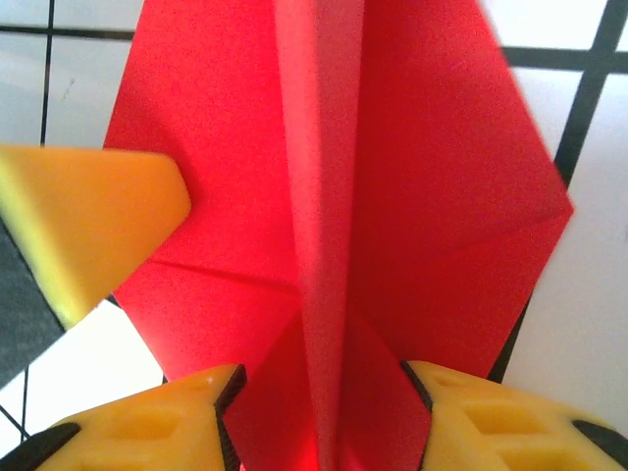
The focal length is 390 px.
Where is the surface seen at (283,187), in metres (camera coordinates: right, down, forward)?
(-0.008, -0.013, 0.096)

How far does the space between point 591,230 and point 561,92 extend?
1.08 inches

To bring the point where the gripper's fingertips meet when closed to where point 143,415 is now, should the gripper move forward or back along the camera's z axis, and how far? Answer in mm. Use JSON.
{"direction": "back", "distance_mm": 23}

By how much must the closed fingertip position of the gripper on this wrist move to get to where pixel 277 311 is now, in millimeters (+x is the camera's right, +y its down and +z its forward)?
(-12, -15, 10)

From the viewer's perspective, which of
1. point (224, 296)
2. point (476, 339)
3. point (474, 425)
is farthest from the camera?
point (224, 296)

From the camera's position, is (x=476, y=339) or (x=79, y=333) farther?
(x=79, y=333)

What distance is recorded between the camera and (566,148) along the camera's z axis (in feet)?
0.248

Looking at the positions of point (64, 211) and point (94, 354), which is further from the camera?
point (94, 354)

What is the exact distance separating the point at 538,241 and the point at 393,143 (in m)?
0.036

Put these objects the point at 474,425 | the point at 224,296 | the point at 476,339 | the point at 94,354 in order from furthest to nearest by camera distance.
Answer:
the point at 94,354
the point at 224,296
the point at 476,339
the point at 474,425

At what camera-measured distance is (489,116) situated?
79 millimetres

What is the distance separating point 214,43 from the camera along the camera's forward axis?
98mm

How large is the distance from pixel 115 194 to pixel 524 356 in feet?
0.303

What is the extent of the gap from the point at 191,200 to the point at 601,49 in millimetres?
96

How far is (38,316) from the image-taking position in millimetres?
68

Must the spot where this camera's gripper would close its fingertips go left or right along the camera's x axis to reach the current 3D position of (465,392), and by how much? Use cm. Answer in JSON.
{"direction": "right", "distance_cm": 2.6}

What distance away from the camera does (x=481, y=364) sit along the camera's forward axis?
0.085 m

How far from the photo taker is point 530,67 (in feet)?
0.255

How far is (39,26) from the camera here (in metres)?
0.169

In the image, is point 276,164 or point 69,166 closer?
point 69,166

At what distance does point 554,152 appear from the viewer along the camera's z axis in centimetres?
7.7

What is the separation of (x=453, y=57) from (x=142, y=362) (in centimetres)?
14.5

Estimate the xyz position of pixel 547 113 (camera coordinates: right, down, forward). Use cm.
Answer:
(4.7, -2.5, 7.7)

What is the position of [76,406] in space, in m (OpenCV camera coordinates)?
(-0.109, 0.077, 0.177)

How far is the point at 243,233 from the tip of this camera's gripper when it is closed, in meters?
0.042

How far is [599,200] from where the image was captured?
2.90 inches

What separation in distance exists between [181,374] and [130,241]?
54mm
